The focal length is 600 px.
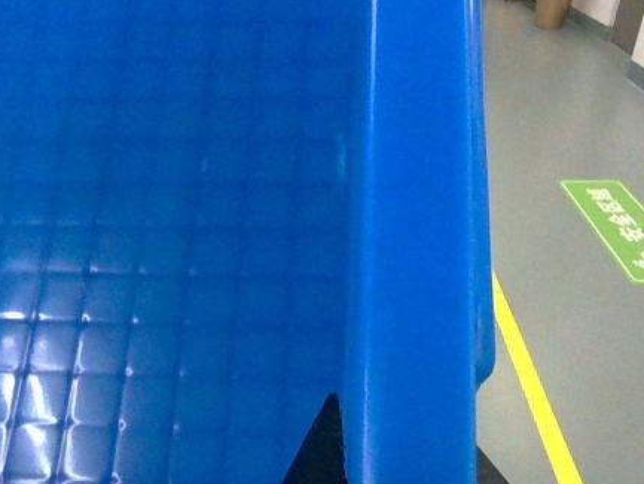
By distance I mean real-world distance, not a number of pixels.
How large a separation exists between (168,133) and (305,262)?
0.086 m

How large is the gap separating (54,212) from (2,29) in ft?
0.318

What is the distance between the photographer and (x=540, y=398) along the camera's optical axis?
1.494 m

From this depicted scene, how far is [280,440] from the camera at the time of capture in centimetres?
21.9

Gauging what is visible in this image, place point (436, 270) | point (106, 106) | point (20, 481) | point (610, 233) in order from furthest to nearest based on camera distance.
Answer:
1. point (610, 233)
2. point (106, 106)
3. point (20, 481)
4. point (436, 270)

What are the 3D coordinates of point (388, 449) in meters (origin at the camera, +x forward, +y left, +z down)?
(0.071, -0.008, 0.025)

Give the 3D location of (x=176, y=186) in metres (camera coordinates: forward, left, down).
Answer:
(0.257, 0.063, -0.024)

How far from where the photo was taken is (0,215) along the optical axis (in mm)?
258

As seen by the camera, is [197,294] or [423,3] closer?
[423,3]

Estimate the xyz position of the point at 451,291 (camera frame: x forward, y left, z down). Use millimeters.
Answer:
(77, -17, 6)

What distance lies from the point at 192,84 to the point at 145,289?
0.095m

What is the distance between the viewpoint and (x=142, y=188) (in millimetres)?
258

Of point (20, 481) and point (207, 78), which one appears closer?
point (20, 481)

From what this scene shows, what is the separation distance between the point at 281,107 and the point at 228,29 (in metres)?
0.047

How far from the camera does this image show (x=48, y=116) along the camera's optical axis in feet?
0.886

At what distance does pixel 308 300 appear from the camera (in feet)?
0.774

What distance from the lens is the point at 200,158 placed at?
0.260 meters

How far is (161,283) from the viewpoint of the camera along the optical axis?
244 mm

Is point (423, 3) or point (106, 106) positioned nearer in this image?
point (423, 3)

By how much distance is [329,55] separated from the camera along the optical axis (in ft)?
0.881

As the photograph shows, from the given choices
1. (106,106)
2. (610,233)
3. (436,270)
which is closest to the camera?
(436,270)

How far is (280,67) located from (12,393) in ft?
0.577

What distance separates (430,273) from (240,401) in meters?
0.164
